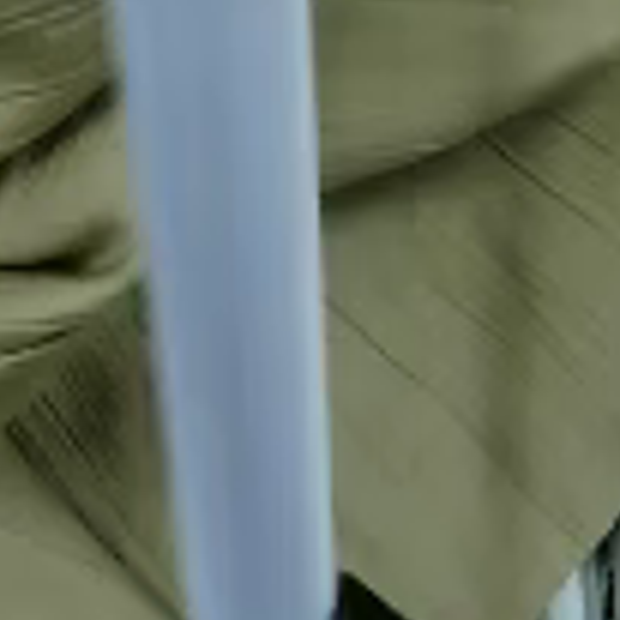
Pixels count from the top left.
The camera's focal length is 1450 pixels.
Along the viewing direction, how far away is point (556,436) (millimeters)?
282
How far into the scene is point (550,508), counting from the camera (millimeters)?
281
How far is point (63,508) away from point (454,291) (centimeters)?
8.7
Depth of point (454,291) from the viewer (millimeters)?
278
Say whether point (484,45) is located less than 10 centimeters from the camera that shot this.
no
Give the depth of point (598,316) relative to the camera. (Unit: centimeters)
28.5
